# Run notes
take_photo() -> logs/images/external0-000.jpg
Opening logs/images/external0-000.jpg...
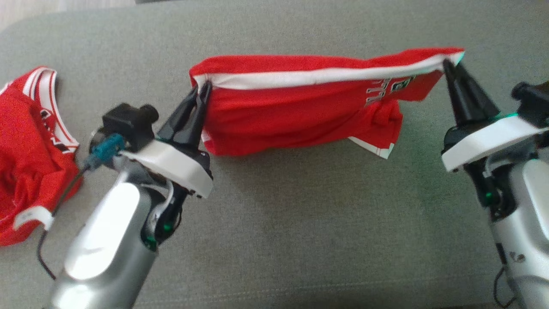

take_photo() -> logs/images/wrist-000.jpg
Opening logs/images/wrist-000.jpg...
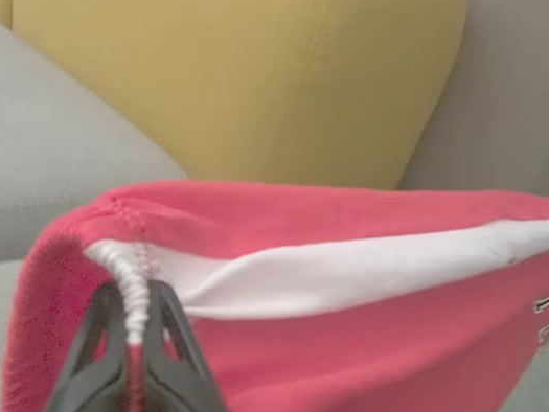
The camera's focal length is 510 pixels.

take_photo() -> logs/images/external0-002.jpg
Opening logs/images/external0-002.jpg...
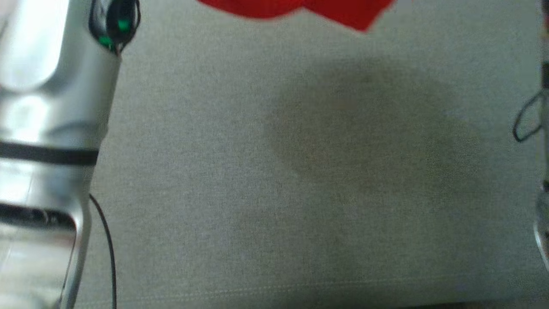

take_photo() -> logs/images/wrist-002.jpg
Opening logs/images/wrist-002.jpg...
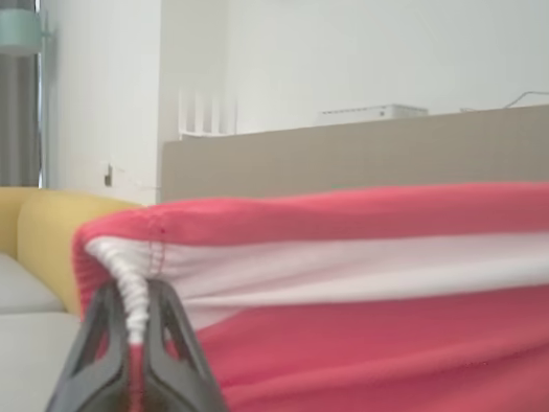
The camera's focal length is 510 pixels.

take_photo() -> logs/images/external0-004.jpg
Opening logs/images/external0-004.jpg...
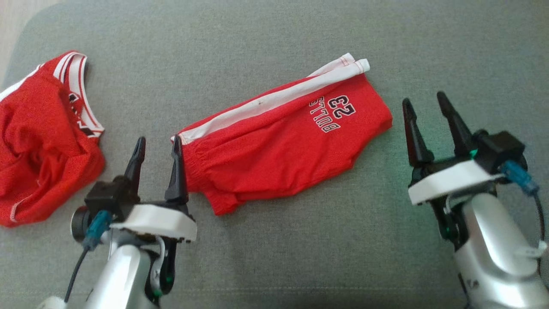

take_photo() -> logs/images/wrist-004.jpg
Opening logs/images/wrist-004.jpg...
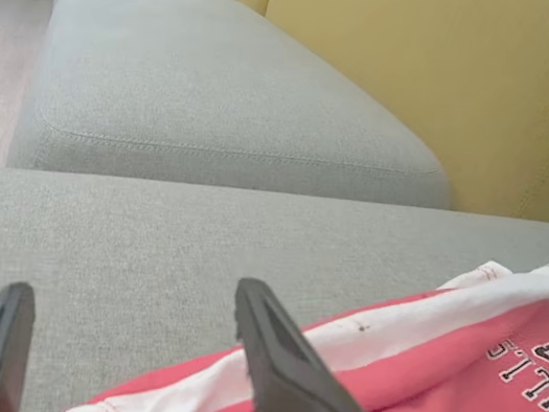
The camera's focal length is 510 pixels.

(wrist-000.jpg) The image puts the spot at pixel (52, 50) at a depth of 1157 mm.
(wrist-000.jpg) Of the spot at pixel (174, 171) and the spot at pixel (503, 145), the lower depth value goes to the spot at pixel (174, 171).
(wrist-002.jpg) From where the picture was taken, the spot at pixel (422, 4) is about 1382 mm away.
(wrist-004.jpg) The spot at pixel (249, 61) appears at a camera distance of 832 mm.
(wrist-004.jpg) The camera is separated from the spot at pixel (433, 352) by 252 mm.
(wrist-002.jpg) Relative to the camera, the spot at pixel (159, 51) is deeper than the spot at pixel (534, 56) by 670 mm.
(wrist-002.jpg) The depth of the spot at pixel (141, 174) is 1969 mm.
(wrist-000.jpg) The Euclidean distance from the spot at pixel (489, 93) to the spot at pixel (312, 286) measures 761 mm.
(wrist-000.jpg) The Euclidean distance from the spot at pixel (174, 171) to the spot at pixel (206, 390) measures 648 mm.
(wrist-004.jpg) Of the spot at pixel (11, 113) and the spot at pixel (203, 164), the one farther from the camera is the spot at pixel (11, 113).
